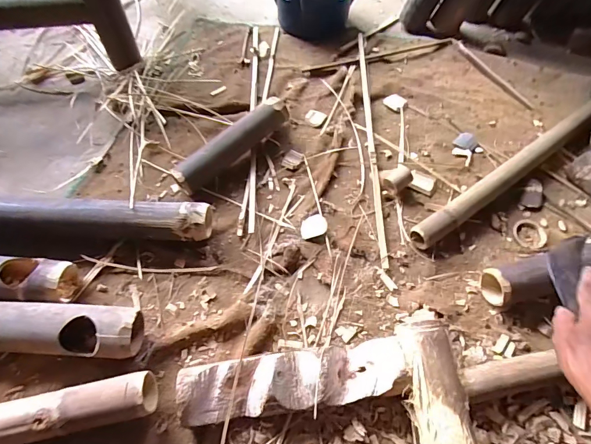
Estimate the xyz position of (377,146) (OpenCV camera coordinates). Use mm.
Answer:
(163, -151, 741)

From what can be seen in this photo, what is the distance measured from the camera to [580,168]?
67.7 centimetres

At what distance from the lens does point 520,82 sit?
2.747 ft

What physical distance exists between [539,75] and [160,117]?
2.738 ft

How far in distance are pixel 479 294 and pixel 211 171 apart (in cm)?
49.4

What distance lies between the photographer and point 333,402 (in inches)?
18.71

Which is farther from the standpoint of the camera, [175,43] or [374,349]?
[175,43]

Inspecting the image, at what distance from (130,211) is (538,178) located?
731mm

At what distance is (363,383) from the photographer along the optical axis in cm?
49.0

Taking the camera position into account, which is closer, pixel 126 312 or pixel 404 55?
pixel 126 312

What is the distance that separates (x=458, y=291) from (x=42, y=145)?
0.815 meters

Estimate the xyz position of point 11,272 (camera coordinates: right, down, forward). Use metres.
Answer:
(-0.434, 0.078, 0.529)

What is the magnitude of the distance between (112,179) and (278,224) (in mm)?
335

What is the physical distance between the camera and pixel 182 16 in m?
0.948

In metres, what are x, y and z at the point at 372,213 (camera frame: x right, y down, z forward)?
(0.136, -0.015, 0.661)

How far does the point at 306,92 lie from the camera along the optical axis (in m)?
0.812

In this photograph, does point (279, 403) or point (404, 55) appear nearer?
point (279, 403)

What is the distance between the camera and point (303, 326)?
557 millimetres

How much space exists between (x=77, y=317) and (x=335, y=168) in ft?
1.639

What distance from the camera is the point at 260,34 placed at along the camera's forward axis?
35.76 inches

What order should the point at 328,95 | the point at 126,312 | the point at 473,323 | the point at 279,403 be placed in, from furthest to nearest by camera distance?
the point at 328,95 > the point at 473,323 > the point at 126,312 > the point at 279,403

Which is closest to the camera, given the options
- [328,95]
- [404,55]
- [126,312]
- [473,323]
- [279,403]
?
[279,403]

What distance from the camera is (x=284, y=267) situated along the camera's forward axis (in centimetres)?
59.7
